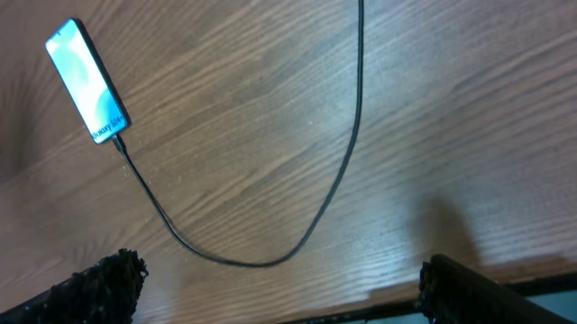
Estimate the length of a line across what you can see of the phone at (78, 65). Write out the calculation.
True span ≈ 15.6 cm
Opposite edges: (60, 28), (113, 134)
Apparent span = √((113 − 60)² + (134 − 28)²) = 119 px
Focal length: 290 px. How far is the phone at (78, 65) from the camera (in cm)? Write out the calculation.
Distance from the camera = focal length × true span / apparent span = 290 × 15.6 / 119 = 38.0 cm
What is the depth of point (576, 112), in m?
0.237
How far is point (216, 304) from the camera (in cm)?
42.5
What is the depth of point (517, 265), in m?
0.277
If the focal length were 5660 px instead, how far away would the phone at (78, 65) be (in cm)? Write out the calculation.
Distance from the camera = focal length × true span / apparent span = 5660 × 15.6 / 119 = 742.0 cm
